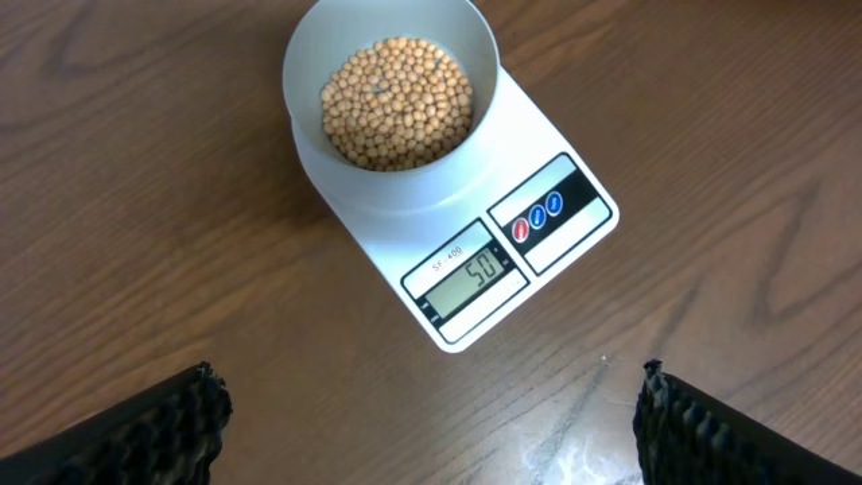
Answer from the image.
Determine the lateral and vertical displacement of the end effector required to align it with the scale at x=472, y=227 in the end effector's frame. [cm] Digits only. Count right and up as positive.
[2.5, -4.4]
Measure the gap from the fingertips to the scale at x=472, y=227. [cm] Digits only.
19.8
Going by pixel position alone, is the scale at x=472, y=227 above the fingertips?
yes
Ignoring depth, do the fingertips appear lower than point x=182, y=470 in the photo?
no
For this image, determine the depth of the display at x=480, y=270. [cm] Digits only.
28.6
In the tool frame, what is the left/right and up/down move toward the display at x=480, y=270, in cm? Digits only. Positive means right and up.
[3.0, -6.9]
